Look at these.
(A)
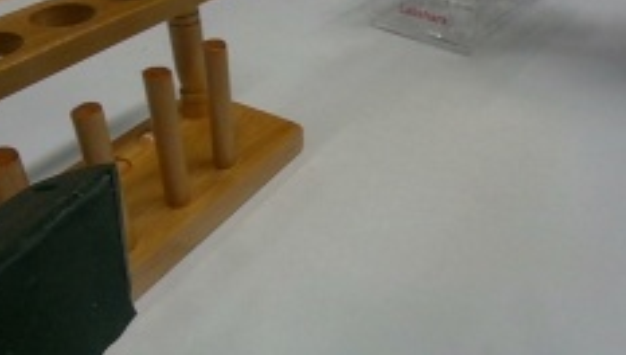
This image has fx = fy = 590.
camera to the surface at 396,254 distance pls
0.235 m
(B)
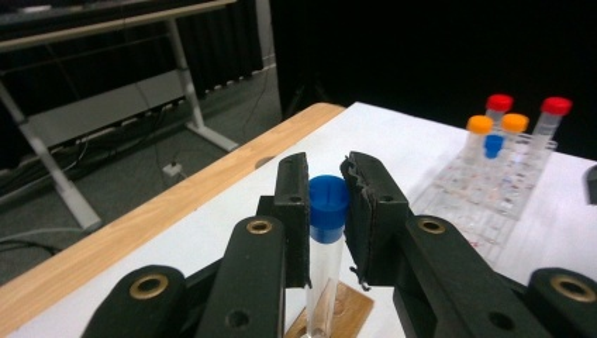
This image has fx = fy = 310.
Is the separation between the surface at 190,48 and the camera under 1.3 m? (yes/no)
No
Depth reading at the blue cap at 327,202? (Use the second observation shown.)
0.087 m
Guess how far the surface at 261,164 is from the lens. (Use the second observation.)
0.514 m
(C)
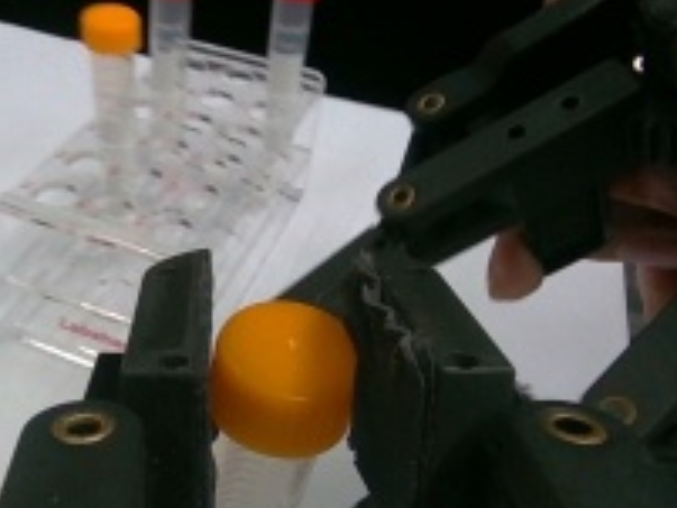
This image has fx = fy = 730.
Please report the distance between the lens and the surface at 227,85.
0.346 m
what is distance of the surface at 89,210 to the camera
0.255 m
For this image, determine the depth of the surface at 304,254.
0.370 m
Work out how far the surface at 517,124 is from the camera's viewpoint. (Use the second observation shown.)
0.295 m
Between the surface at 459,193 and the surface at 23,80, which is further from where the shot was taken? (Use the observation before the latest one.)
The surface at 23,80
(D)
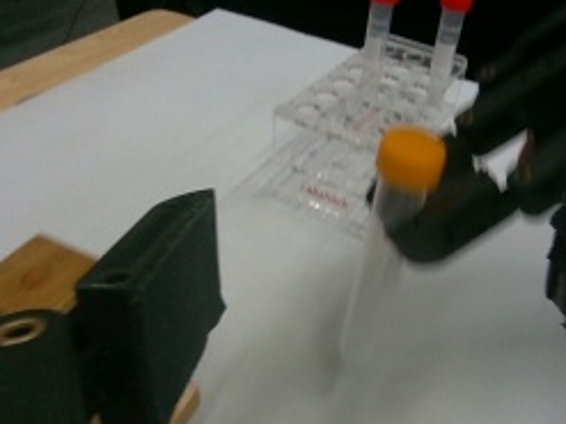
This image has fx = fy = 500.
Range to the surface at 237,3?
1.348 m
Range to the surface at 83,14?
2.112 m
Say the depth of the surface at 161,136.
0.417 m
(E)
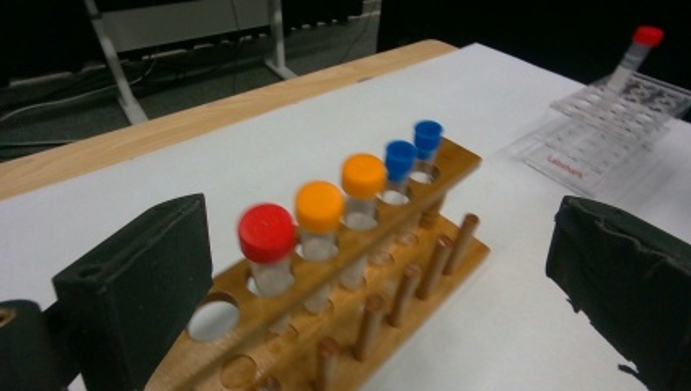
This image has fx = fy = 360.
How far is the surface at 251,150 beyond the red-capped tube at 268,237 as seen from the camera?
0.250 m
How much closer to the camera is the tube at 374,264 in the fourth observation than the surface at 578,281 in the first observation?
0.041 m
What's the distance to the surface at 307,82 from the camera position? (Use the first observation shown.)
0.349 m
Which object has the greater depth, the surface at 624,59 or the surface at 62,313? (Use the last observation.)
The surface at 624,59
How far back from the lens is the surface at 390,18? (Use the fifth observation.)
1.486 m
